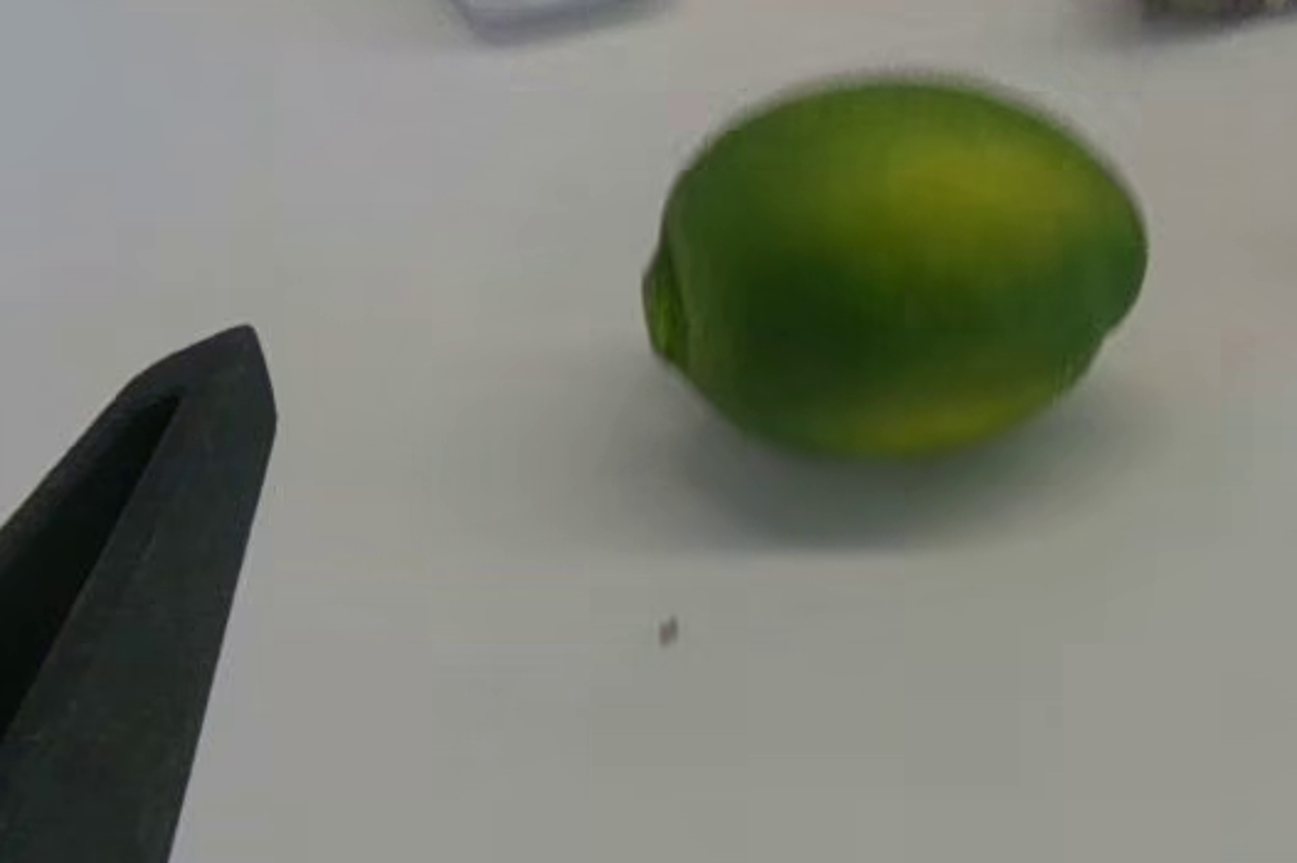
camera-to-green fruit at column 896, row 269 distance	0.255 metres
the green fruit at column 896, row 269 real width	0.085 metres
